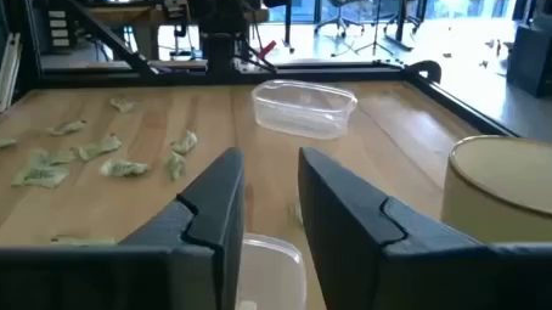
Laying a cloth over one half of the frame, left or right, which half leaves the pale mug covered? Right
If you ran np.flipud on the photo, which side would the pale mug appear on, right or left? Right
